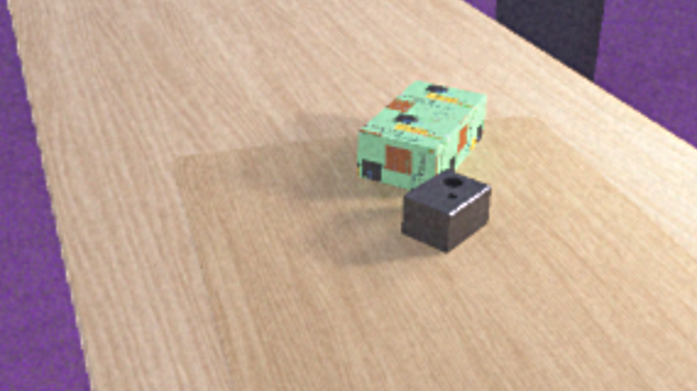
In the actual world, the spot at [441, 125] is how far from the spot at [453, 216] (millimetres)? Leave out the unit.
137

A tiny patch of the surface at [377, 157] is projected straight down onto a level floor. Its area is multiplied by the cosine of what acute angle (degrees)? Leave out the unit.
90

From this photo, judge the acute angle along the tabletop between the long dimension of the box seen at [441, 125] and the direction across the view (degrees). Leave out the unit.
64

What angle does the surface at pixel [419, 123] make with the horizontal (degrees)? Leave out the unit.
0

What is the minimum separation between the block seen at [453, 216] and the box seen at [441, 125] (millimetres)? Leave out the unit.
16

